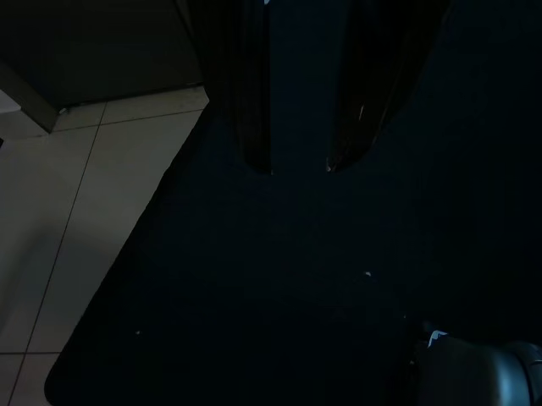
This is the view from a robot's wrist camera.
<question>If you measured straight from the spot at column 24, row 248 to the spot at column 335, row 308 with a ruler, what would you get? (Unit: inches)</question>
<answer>33.6 inches</answer>
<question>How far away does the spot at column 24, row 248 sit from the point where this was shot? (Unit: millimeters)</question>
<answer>853 millimeters</answer>
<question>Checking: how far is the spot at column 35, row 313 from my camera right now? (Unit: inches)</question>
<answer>33.2 inches</answer>
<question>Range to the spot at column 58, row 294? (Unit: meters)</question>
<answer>0.852 meters</answer>
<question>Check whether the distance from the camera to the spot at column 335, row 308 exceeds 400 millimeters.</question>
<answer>No</answer>
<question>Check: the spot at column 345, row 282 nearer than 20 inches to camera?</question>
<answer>Yes</answer>
